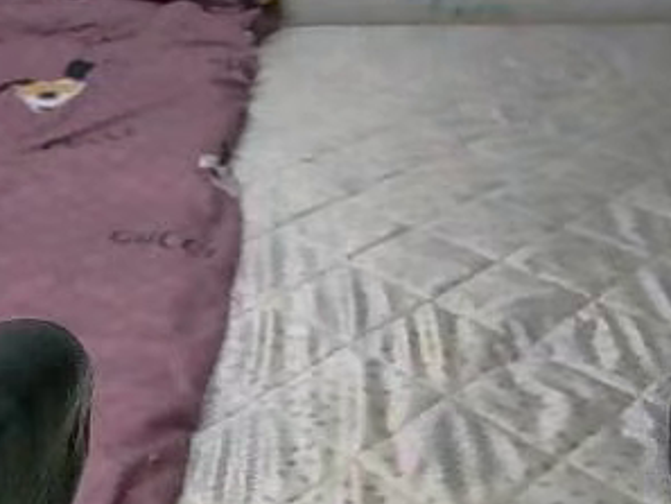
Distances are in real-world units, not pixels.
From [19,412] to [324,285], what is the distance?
0.724m

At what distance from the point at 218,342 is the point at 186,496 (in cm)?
16.4

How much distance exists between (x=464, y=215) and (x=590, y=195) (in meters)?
0.141

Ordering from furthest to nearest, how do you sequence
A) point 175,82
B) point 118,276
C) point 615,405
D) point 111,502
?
point 175,82 > point 118,276 > point 615,405 > point 111,502

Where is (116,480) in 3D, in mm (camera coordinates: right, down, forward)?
(-134, 139, 552)

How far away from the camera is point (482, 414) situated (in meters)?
0.653

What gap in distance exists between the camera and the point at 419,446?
62.5 centimetres

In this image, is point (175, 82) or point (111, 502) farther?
point (175, 82)

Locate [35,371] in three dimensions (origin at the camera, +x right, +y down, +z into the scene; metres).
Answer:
(-0.029, 0.012, 0.087)

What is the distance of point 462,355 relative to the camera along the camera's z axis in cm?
71.4

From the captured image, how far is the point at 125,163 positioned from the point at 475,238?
0.368m

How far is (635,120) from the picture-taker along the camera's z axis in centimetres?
112.0

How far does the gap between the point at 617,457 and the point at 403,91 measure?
69.5 cm

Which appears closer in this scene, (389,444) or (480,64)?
(389,444)

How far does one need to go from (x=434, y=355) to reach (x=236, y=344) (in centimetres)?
15.7

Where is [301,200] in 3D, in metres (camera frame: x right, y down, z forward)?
(-0.035, -0.051, 0.946)

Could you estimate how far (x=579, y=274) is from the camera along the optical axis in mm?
818

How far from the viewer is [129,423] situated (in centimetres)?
60.1

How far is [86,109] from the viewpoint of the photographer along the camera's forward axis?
108.5cm

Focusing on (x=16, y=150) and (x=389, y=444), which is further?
(x=16, y=150)

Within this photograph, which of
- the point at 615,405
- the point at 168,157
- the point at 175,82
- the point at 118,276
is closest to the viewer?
the point at 615,405

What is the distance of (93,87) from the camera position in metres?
1.134

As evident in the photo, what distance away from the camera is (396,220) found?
0.905 metres
